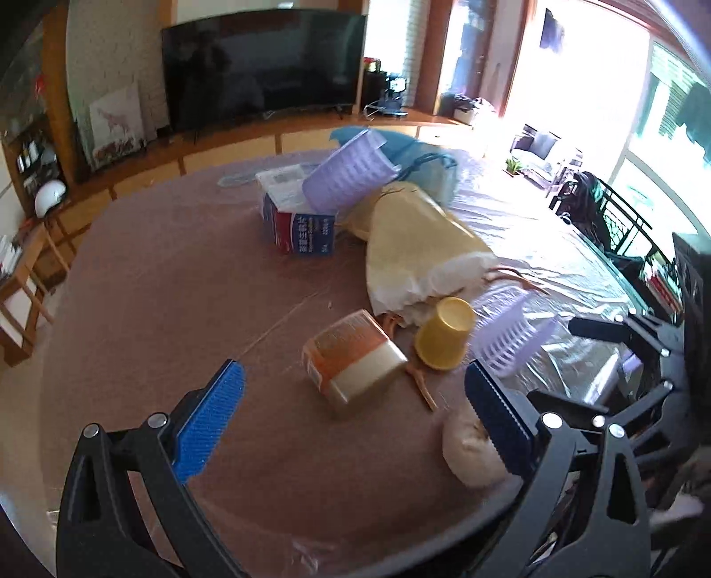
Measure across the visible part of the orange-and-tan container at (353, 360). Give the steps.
True span: about 3.7 cm
Edges: (330, 325), (372, 389)
Span in pixels = sqrt((372 - 330)^2 + (389 - 325)^2) = 77 px
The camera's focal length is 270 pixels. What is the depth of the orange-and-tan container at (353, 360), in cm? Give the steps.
Depth = focal length * true span / span in pixels = 270 * 3.7 / 77 = 13.0 cm
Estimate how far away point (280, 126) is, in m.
1.38
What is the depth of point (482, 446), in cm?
11.1
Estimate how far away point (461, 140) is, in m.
2.03
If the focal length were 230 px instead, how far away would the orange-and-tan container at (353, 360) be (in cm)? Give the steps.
Depth = focal length * true span / span in pixels = 230 * 3.7 / 77 = 11.1 cm
